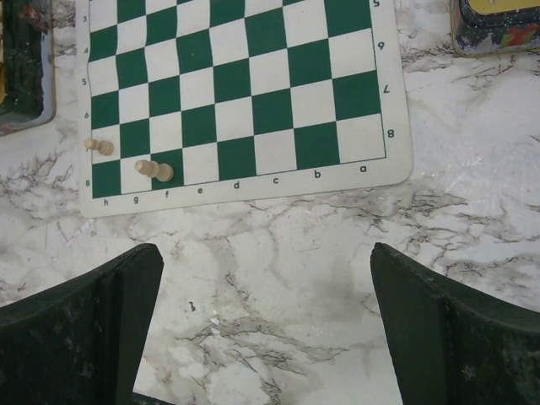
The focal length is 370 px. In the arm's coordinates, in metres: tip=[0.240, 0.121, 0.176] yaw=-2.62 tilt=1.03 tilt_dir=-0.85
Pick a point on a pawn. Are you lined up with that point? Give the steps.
Pawn: at (102, 147)
Going straight down, the gripper lands at: (334, 251)
Error right in the image ~ -0.236 m
Error up in the image ~ 0.108 m
Image right, in the arm's axes = (cos(yaw), sin(yaw)) = (cos(-2.62), sin(-2.62)) = (-0.867, -0.498)
Image up, in the arm's axes = (-sin(yaw), cos(yaw)) = (0.498, -0.867)
Move = error right * image right + error up * image up = -0.236 * (-0.867, -0.498) + 0.108 * (0.498, -0.867) = (0.258, 0.024) m
Target = tip + move = (0.240, 0.121) + (0.258, 0.024) = (0.498, 0.145) m
Distance to move = sqrt(0.258**2 + 0.024**2) = 0.259 m
Lined up (within 0.02 m)? 0.259 >= 0.02, so no
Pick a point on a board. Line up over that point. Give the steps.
Board: at (239, 90)
Going straight down, the gripper lands at: (334, 251)
Error right in the image ~ -0.082 m
Error up in the image ~ 0.148 m
Image right, in the arm's axes = (cos(yaw), sin(yaw)) = (cos(-2.62), sin(-2.62)) = (-0.867, -0.498)
Image up, in the arm's axes = (-sin(yaw), cos(yaw)) = (0.498, -0.867)
Move = error right * image right + error up * image up = -0.082 * (-0.867, -0.498) + 0.148 * (0.498, -0.867) = (0.145, -0.087) m
Target = tip + move = (0.240, 0.121) + (0.145, -0.087) = (0.385, 0.034) m
Distance to move = sqrt(0.145**2 + (-0.087)**2) = 0.169 m
Lined up before the move (within 0.02 m)? 0.169 >= 0.02, so no
